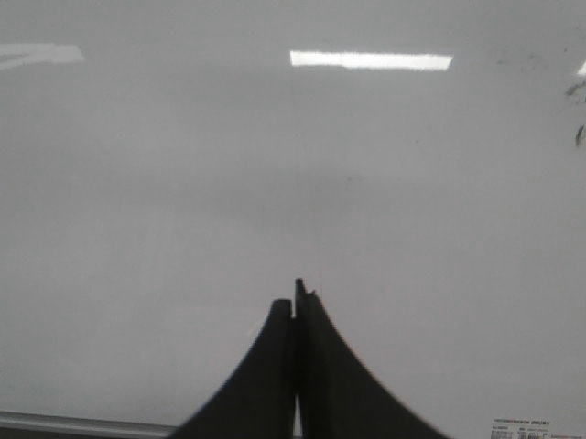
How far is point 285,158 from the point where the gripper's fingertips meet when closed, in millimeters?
234

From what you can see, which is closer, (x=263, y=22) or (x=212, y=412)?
(x=212, y=412)

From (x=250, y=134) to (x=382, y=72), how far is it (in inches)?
4.11

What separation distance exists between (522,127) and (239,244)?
0.226 m

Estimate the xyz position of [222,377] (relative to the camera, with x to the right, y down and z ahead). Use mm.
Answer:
(-60, 149, 402)

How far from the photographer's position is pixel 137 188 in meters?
0.357

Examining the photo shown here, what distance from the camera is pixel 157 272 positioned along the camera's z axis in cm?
37.6

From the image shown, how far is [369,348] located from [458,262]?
0.104 metres

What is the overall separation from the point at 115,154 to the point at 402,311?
0.259 metres

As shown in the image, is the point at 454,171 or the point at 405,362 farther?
the point at 405,362

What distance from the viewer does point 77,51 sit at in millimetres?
330

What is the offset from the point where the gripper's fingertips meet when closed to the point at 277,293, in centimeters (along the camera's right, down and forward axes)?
(-1.3, 3.8, 25.7)

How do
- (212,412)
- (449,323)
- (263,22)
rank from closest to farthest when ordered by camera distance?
(212,412), (263,22), (449,323)

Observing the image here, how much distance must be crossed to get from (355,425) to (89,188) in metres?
0.345

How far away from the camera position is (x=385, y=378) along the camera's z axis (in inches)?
15.24

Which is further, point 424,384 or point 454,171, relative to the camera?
point 424,384

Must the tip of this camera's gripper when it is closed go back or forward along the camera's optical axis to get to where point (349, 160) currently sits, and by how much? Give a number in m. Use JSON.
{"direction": "forward", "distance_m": 0.220}

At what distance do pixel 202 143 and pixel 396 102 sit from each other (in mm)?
145

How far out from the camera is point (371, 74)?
1.044 feet

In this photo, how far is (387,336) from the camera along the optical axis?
0.376 meters

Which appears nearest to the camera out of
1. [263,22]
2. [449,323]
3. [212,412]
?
[212,412]

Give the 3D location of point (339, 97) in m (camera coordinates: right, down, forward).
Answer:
(0.035, -0.080, 0.324)

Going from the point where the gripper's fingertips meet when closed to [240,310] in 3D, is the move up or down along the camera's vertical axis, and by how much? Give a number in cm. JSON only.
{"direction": "down", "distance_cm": 5.4}

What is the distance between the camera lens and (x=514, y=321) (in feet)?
1.189

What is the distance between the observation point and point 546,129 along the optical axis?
0.320 m

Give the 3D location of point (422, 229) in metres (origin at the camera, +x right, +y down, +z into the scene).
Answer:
(0.102, 0.015, 0.347)

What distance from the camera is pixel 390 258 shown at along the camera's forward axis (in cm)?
35.6
